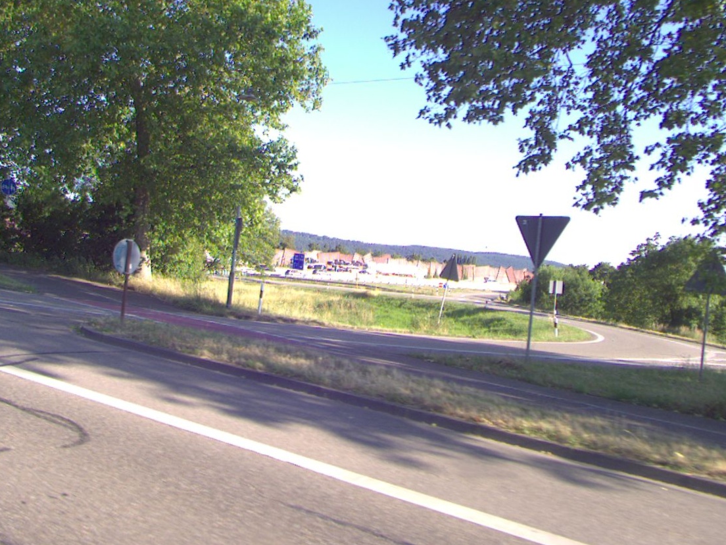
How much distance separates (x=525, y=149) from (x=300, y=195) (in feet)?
41.1

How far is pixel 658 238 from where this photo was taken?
69.8 meters

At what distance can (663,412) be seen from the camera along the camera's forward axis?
1025 cm

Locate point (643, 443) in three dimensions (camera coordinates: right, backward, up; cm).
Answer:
(291, -698, -172)

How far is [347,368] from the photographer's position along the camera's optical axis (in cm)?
946

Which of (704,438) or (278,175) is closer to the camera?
(704,438)

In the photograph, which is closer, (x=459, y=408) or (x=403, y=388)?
(x=459, y=408)

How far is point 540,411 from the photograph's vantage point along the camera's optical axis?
8.04 metres

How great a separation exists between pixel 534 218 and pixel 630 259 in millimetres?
65528

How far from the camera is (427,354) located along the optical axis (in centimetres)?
1514

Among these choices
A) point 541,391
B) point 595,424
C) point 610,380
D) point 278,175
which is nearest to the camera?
point 595,424

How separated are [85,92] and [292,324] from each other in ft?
33.2

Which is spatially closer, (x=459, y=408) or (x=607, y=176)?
(x=459, y=408)

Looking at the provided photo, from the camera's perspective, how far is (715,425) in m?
9.71

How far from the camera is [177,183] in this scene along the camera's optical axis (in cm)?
2308

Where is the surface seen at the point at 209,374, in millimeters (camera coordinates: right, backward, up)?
(-2053, -8524, -1305)

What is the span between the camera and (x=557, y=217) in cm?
1313

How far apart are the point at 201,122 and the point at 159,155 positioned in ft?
6.74

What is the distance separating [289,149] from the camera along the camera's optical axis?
23.7 m

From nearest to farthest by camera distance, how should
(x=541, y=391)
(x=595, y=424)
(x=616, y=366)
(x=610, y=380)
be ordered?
(x=595, y=424)
(x=541, y=391)
(x=610, y=380)
(x=616, y=366)

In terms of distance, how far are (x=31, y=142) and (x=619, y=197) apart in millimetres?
18013

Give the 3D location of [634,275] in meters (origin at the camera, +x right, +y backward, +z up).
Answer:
(28.23, -69.97, -0.33)

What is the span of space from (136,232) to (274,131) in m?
7.44
